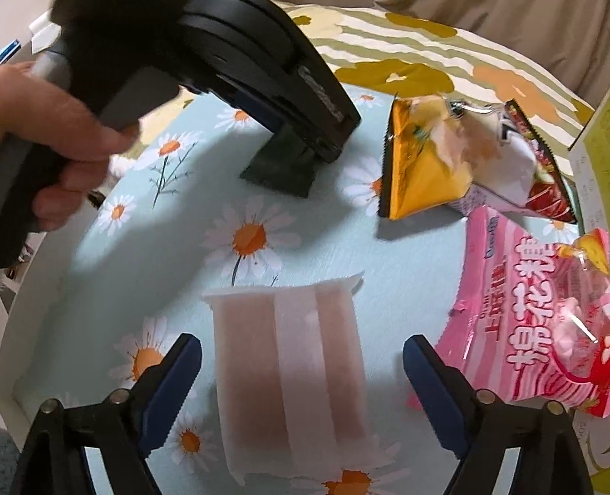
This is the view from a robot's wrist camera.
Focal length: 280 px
Prompt: Find the distance between pixel column 342, row 32 and the camera.
Response: around 66.7 cm

Prompt: Find the distance between pixel column 149, row 134 and the camera.
Response: around 45.9 cm

Prompt: Find the distance between pixel column 352, row 254 and the camera.
Response: around 15.2 cm

Prompt: Find the distance between pixel column 425, row 48 and the camera.
Response: around 61.8 cm

Prompt: Find the distance between pixel column 238, row 475 and the camera.
Response: around 10.2 cm

Prompt: Find the distance between pixel column 107, row 238 and the camera.
Response: around 16.7 cm

Prompt: How far away from the viewer does pixel column 134, row 57 sit?
Response: around 6.5 cm

